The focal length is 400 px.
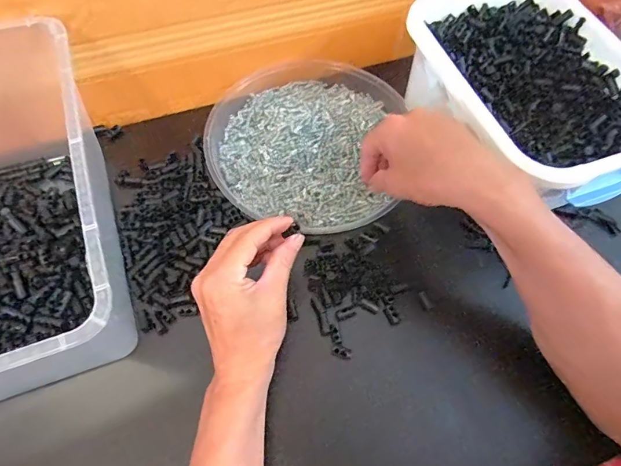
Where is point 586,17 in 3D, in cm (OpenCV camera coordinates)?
(28.6, -22.3, 41.8)

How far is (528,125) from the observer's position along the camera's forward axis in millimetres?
428

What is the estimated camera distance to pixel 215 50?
1.503 ft

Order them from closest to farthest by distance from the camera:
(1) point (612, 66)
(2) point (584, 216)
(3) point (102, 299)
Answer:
1. (3) point (102, 299)
2. (1) point (612, 66)
3. (2) point (584, 216)

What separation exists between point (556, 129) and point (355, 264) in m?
0.246

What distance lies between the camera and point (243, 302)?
0.998ft

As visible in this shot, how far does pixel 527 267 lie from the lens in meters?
0.304

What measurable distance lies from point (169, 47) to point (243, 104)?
0.099 m

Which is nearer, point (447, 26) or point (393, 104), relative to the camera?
point (447, 26)

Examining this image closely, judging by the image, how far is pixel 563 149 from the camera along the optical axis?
387mm

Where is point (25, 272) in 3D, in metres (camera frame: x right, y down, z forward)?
(-0.261, 0.036, 0.370)

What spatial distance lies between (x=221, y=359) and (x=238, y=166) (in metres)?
0.218

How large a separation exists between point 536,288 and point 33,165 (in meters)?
0.515

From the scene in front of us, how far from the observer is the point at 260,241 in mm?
321

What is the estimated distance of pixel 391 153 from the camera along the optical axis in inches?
13.40

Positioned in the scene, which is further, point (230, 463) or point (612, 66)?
point (612, 66)

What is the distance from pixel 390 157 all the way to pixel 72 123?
0.825 ft

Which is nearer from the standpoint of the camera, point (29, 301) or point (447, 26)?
point (29, 301)

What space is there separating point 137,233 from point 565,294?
1.251ft

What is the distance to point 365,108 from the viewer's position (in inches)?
19.29

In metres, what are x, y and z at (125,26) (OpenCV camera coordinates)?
(-0.184, -0.205, 0.403)

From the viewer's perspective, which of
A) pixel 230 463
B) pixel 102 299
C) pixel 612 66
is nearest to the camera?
pixel 102 299

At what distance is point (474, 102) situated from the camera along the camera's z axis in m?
0.357
